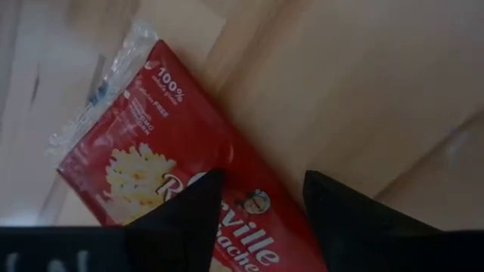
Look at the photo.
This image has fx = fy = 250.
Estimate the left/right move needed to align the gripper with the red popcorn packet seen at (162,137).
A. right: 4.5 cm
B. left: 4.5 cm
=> B. left: 4.5 cm
